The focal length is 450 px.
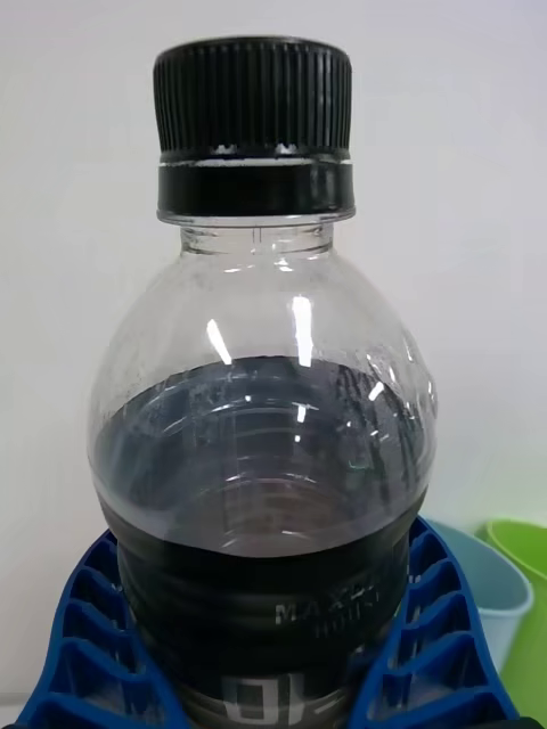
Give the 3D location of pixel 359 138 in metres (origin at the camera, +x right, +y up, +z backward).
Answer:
(0.081, 0.212, -0.413)

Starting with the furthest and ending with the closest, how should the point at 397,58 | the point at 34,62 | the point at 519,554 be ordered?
the point at 519,554
the point at 397,58
the point at 34,62

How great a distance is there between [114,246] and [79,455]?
0.611ft

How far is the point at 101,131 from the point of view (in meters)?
0.362

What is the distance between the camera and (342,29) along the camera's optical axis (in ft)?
1.283

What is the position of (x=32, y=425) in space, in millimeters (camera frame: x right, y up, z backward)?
(-207, -51, -386)

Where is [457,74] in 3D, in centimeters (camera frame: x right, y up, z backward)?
(17.6, 27.8, -42.1)

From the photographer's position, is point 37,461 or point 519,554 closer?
point 37,461

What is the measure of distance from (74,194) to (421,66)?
0.334 metres

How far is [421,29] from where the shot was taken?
0.405m

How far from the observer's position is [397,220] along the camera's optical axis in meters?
0.439

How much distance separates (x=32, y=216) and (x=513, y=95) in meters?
0.463

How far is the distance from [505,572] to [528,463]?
0.525 feet

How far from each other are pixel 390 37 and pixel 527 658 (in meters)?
0.604

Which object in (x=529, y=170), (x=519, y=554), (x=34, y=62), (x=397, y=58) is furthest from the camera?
(x=519, y=554)

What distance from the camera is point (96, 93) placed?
14.04 inches

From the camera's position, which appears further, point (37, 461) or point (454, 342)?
point (454, 342)

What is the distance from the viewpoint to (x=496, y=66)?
428 millimetres

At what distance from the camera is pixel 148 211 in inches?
14.96

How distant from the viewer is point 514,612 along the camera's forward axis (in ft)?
1.186

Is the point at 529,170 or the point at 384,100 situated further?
the point at 529,170

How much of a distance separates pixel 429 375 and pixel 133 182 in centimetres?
33.9

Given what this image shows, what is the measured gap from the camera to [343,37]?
0.393 m
